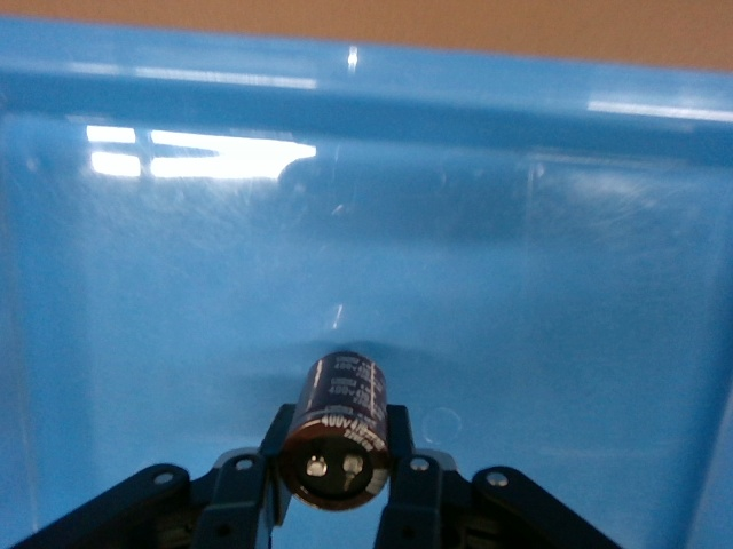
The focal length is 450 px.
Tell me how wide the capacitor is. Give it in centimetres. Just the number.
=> 2.9
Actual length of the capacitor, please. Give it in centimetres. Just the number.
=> 5.2
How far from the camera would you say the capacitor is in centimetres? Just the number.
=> 11.8
